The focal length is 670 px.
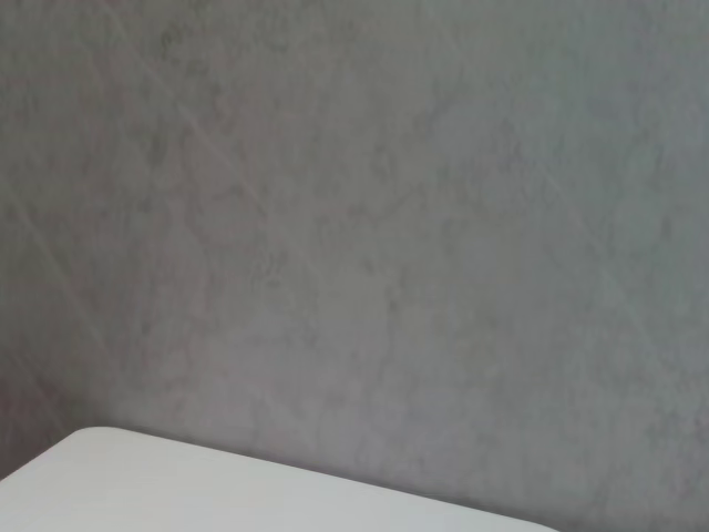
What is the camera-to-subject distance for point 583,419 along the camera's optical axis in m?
0.546

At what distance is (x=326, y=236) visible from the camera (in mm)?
552

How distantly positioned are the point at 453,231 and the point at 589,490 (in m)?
0.238

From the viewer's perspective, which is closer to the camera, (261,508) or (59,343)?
(261,508)

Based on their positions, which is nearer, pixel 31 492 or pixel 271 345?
pixel 31 492

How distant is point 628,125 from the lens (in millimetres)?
517

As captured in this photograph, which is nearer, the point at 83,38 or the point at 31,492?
the point at 31,492

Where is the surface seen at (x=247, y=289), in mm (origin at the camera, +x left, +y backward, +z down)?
(83, -565, 17)

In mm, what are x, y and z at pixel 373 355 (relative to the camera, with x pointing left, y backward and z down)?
(-22, -559, 72)

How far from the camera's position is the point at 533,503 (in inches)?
22.04

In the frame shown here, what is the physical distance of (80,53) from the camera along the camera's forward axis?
557 millimetres

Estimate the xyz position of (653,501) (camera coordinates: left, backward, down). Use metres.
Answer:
(-0.246, -0.548, 0.187)

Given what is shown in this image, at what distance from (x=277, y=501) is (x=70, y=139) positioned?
13.39 inches

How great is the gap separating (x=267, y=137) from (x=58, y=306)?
23.5 centimetres

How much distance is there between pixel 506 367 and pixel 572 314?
67 millimetres

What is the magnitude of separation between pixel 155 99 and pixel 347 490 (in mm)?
357

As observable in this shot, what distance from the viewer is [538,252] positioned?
0.534 metres

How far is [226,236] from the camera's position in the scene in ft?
1.844

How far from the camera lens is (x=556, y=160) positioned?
525mm

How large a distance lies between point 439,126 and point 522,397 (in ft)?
0.747

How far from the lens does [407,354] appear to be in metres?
0.556
